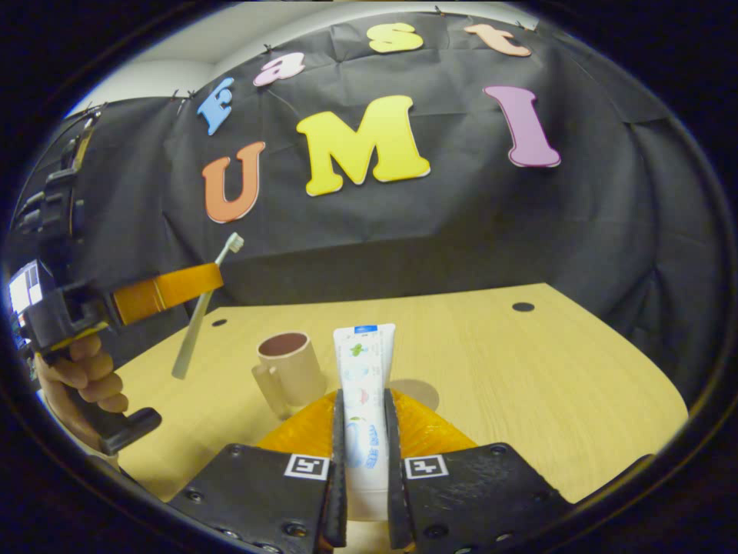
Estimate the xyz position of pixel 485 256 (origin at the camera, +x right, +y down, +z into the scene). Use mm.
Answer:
(304, -62, 593)

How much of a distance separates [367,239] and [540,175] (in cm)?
51.4

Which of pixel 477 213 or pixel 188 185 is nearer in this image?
pixel 477 213

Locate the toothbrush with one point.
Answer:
(198, 315)

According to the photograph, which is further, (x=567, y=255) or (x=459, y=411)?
(x=567, y=255)

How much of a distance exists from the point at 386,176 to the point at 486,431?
66.0 centimetres

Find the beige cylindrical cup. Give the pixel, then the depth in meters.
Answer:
(290, 368), 0.273 meters

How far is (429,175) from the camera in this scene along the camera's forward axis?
0.58 m

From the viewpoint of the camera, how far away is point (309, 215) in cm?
68.5

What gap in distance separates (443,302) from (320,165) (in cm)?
56.5

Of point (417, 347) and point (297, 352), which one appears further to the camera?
point (417, 347)

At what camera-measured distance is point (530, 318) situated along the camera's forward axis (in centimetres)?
41.7

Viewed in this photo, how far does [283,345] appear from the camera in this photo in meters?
0.33

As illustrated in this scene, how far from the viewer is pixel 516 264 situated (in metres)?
0.57

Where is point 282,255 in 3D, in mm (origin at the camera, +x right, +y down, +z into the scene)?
(-261, -73, 710)

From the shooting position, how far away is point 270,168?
0.70 meters

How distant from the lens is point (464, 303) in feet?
1.85

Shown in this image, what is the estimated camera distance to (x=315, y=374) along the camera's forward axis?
0.30m

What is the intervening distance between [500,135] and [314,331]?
2.399 feet

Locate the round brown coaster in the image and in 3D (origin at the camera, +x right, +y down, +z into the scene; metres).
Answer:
(417, 392), at (0.066, 0.178, 0.297)

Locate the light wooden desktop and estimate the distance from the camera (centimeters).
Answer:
[529,385], 25.0 centimeters
